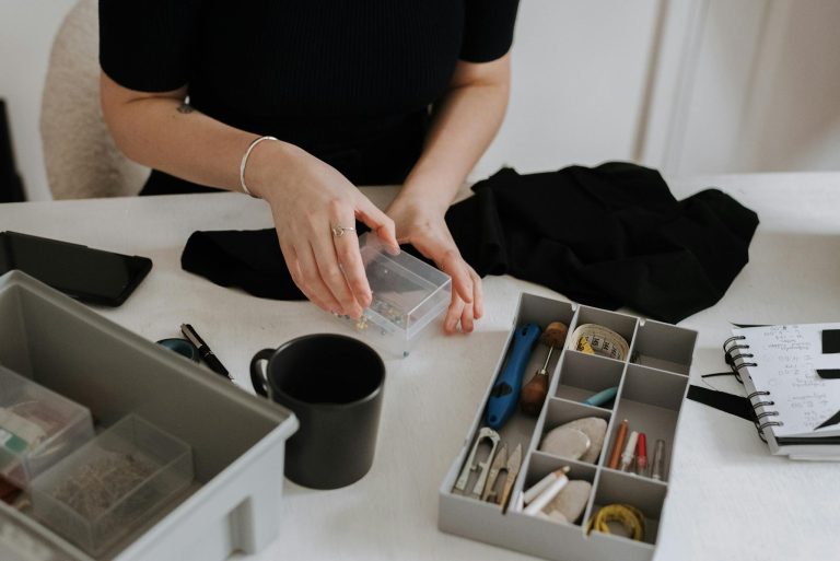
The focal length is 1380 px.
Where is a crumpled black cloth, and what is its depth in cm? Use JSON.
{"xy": [553, 241], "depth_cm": 125.5}
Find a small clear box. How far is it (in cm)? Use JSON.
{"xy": [112, 483], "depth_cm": 93.1}
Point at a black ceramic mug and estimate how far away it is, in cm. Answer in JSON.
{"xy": [325, 405], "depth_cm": 93.3}
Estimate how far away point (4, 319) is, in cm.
99.7
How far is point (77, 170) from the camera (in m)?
1.46
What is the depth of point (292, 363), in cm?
98.3
